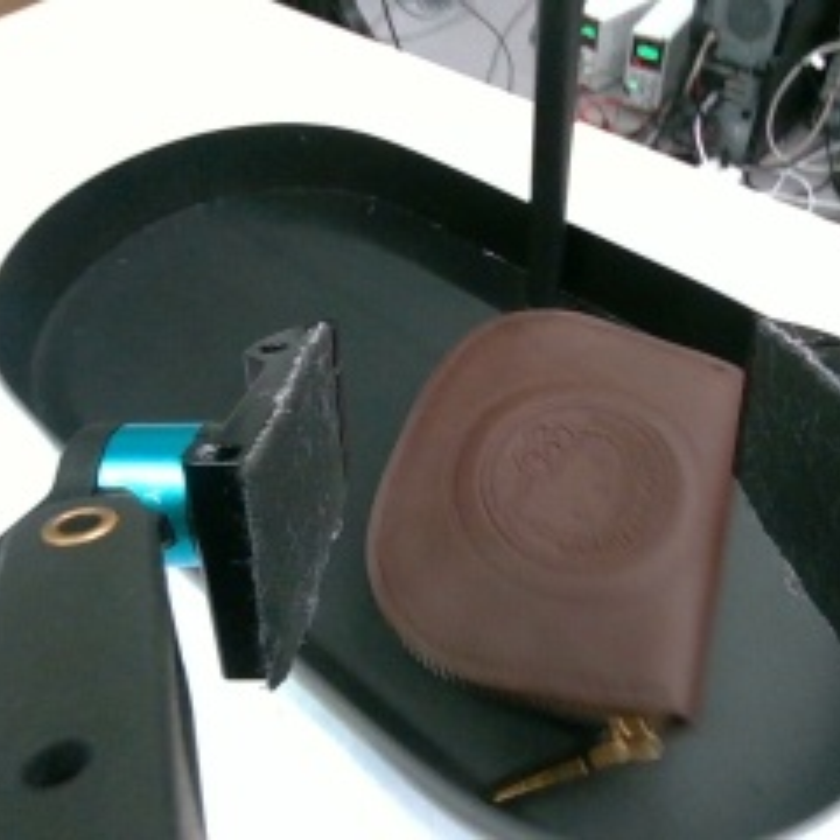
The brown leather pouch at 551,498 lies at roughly 17.6 centimeters from the camera.
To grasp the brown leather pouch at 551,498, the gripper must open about 7.9 centimeters.
